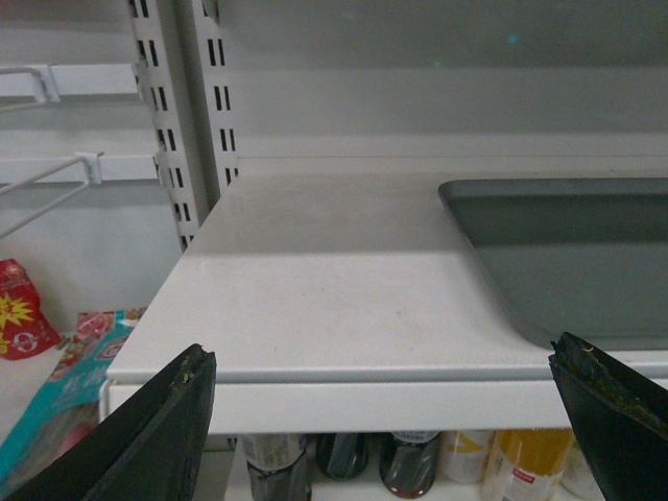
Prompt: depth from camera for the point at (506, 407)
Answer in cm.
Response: 23.9 centimeters

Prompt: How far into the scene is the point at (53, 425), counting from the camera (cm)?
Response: 45.2 centimeters

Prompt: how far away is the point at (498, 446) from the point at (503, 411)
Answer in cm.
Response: 20.9 centimeters

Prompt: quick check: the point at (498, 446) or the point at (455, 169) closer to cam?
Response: the point at (498, 446)

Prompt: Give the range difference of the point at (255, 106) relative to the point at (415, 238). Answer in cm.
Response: 11.6 centimeters

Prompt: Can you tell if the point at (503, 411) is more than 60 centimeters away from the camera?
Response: no

